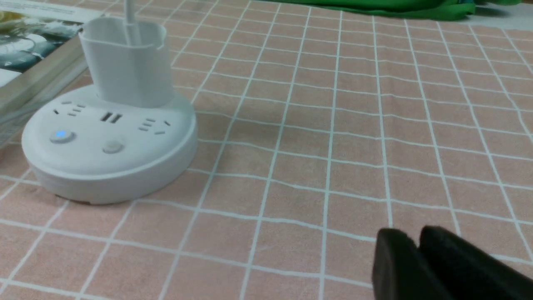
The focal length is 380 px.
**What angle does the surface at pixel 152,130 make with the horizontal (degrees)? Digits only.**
1

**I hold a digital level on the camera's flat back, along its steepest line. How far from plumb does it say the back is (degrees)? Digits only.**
41

